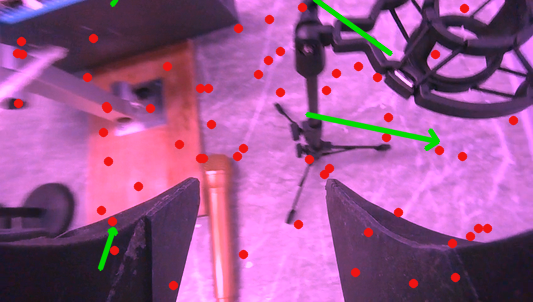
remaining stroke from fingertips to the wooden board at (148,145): 24 cm
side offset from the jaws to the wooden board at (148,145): Left: 22 cm
